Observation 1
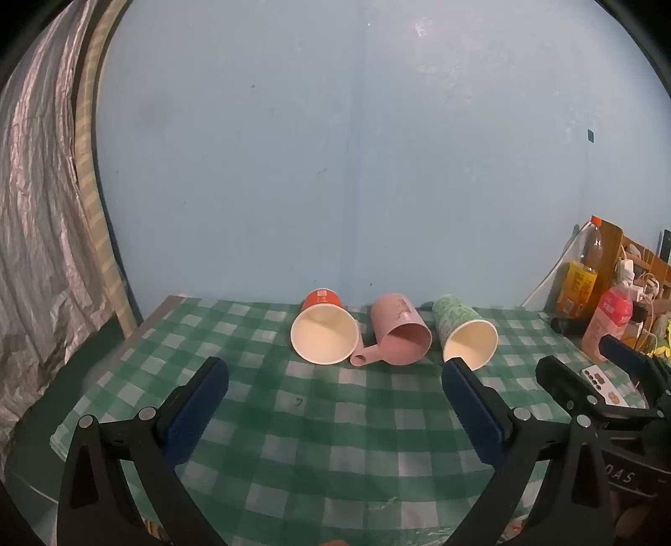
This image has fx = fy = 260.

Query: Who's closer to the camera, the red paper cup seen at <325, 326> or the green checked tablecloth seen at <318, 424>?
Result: the green checked tablecloth
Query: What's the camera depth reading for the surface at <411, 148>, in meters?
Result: 0.363 m
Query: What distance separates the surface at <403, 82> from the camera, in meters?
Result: 0.311 m
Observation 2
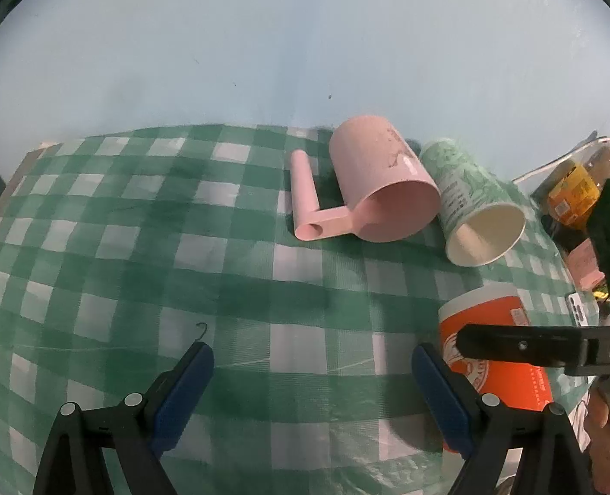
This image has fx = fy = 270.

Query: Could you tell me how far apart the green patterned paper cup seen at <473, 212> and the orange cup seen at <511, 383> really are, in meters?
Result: 0.133 m
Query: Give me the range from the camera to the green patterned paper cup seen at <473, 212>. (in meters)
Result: 0.179 m
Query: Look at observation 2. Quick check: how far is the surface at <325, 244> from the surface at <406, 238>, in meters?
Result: 0.081 m
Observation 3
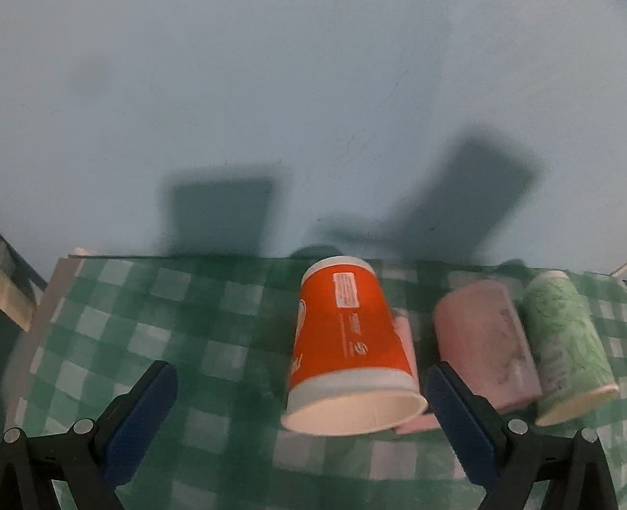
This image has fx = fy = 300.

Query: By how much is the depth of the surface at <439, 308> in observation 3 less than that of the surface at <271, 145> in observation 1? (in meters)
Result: 0.147 m
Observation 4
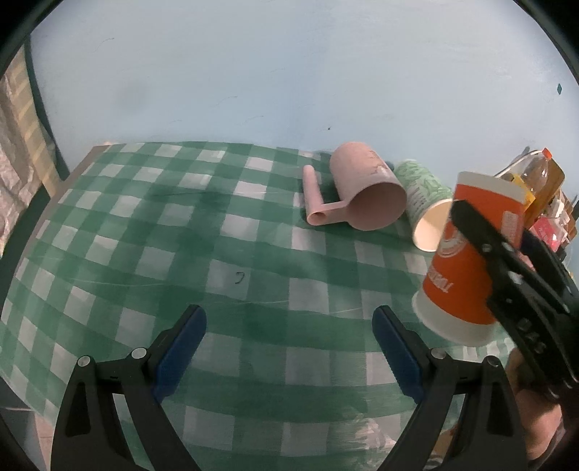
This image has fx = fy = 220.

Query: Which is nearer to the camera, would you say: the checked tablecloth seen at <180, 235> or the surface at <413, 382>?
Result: the surface at <413, 382>
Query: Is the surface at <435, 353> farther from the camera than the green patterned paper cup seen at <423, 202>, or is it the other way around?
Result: the green patterned paper cup seen at <423, 202>
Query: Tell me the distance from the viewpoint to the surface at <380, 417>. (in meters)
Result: 0.131 m
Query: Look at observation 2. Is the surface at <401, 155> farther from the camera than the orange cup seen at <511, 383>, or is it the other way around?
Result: the surface at <401, 155>
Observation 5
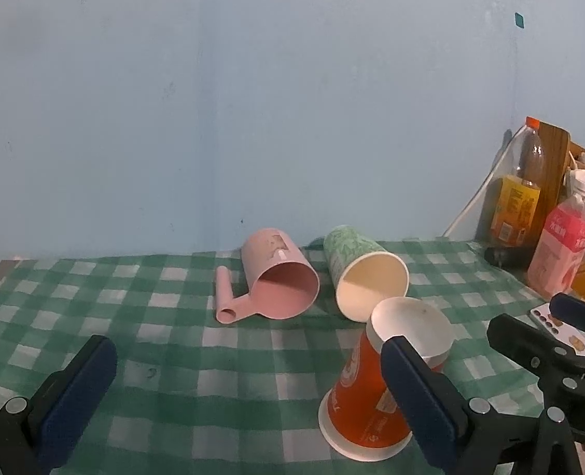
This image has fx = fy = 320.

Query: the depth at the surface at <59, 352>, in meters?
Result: 0.243 m
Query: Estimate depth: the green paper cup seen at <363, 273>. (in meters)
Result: 0.394 m
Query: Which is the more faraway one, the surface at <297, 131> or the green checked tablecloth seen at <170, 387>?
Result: the surface at <297, 131>
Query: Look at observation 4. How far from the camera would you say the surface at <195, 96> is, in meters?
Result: 0.246 m
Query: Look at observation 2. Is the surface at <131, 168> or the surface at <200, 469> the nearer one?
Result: the surface at <200, 469>
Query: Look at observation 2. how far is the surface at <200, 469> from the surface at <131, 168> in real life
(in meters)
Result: 0.251 m
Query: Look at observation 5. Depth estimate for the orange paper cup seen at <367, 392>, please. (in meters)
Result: 0.185 m
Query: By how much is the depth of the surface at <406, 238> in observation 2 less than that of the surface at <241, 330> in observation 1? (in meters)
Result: 0.160 m
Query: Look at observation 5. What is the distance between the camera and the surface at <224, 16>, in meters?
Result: 0.324 m
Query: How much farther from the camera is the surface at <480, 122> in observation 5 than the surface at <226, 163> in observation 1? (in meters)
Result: 0.105 m
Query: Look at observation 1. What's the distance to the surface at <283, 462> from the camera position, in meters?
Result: 0.204 m
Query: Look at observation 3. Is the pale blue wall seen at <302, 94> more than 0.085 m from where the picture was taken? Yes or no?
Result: yes
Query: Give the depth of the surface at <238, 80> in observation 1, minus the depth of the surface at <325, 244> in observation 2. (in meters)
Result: 0.102 m
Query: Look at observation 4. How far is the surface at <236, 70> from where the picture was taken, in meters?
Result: 0.223 m
